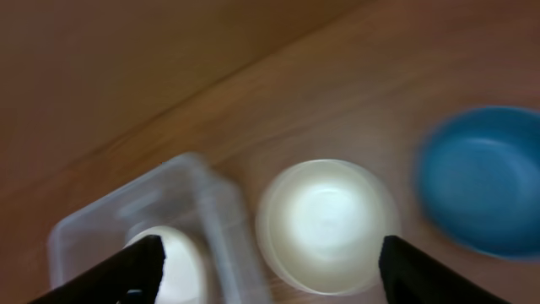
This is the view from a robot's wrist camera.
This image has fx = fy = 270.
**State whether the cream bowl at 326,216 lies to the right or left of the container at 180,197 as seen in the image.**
Right

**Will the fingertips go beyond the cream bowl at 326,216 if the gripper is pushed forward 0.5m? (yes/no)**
Yes

